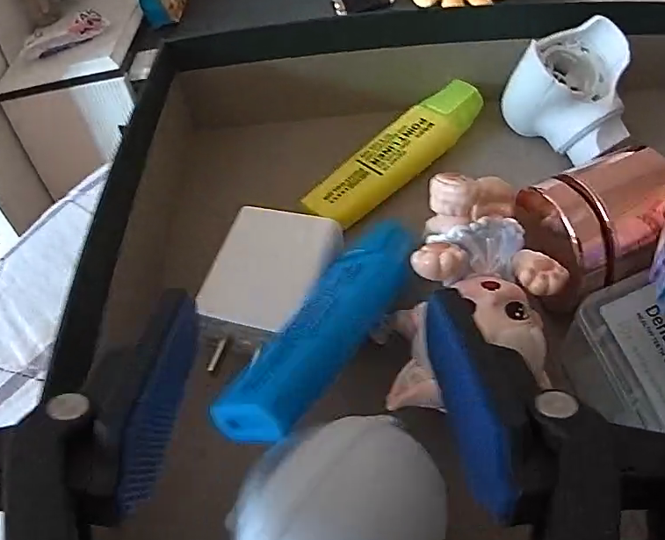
Which would the camera see as farther away: the blue highlighter seen at (320, 331) or the white charger block seen at (267, 278)?
the white charger block

Check if the spot at pixel (580, 98) is closer to camera than the spot at pixel (434, 196). Reply YES or NO.
NO

What's the z-distance of the dark green box seen at (135, 145) from the camera? Roughly is fine.
around 8 inches

Kindly provide the distance between the blue highlighter seen at (320, 331) and the spot at pixel (434, 196). Roughly is fine.
around 2 inches

From the camera's point of view, is the spot at pixel (648, 322) or the spot at pixel (372, 532) farther away?
the spot at pixel (648, 322)

Based on this photo, what's the distance between the white charger block seen at (267, 278) and the dark green box seen at (135, 145)? Roughly is fine.
around 3 inches

Which of the spot at pixel (93, 276) and the spot at pixel (277, 138) is the camera farther from?
the spot at pixel (277, 138)

What's the spatial distance between the spot at pixel (648, 322) and the spot at pixel (580, 98)? Roughly is fine.
around 4 inches

